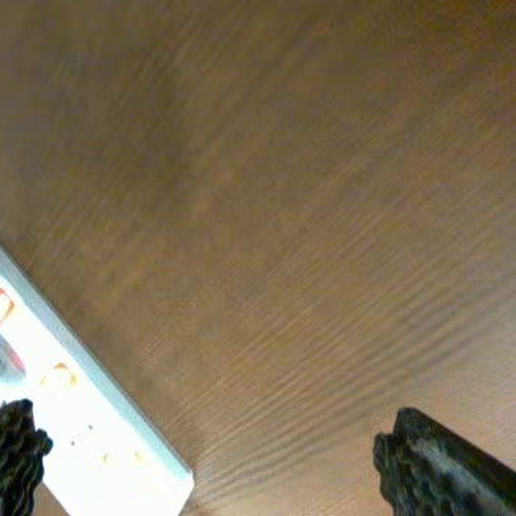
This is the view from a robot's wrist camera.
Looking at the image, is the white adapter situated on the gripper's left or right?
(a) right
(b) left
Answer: b
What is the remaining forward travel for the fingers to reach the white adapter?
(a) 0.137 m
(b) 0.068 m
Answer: a
